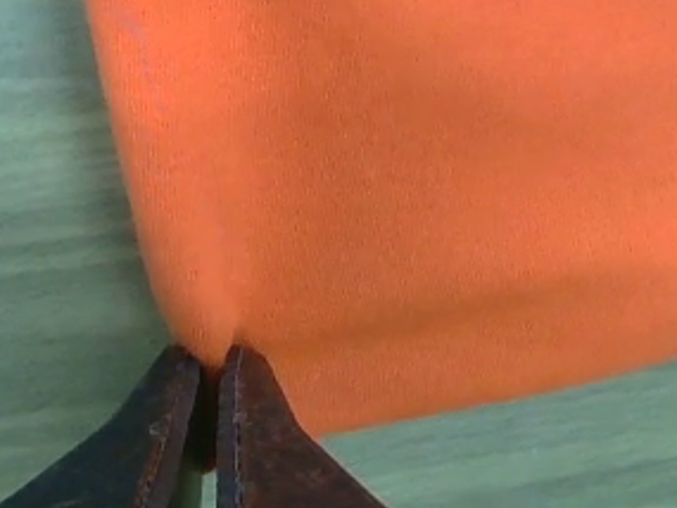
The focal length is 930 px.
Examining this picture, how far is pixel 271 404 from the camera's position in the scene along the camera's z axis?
11.4 cm

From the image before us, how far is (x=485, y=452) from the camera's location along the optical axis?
0.570 feet

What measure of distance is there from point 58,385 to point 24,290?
0.69 inches

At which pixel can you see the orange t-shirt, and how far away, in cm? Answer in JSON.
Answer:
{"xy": [483, 39], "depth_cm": 12.9}

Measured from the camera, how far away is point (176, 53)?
120mm

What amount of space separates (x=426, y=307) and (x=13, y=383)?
0.065 metres

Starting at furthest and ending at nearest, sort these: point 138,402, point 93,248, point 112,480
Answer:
point 93,248, point 138,402, point 112,480

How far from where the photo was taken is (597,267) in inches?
5.72

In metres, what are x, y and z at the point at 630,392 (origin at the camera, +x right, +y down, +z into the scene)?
(0.054, 0.026, 0.178)

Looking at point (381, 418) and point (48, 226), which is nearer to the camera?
point (48, 226)

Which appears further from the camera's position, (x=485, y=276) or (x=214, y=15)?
(x=485, y=276)

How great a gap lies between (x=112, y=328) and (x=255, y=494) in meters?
0.065

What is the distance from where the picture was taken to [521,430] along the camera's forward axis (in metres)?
0.174

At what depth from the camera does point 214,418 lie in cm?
13.4

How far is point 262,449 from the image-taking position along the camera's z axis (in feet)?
0.322

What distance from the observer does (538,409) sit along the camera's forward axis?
0.569 feet

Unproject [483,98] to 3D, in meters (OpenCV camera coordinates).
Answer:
(0.020, -0.021, 0.131)

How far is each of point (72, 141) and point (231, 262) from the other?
29 millimetres
